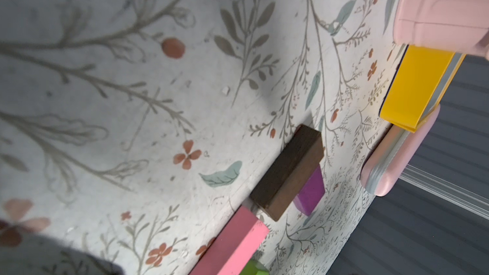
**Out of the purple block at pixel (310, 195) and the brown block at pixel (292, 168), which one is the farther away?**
The purple block

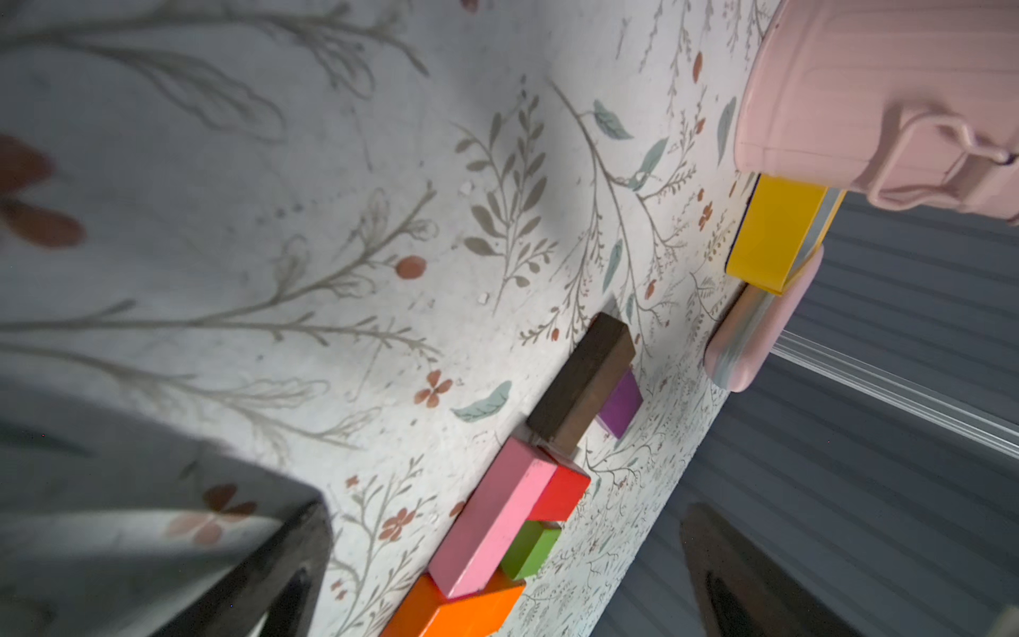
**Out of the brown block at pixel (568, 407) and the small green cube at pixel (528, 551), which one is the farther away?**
The small green cube

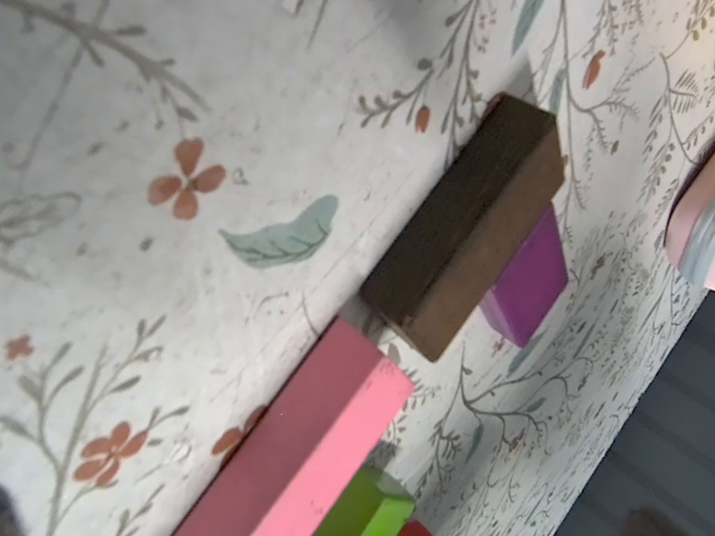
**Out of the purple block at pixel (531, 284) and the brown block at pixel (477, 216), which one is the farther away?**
The purple block

